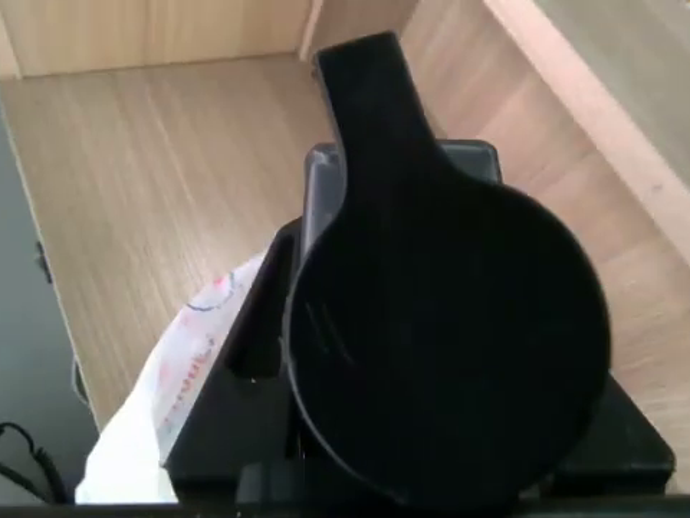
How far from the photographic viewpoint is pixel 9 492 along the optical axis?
72.3 cm

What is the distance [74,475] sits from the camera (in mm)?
863

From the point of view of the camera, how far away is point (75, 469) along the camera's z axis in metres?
0.866

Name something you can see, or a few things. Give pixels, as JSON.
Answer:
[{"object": "bag", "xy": [178, 382]}, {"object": "tin", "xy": [443, 331]}]

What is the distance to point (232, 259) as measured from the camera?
1.410 ft
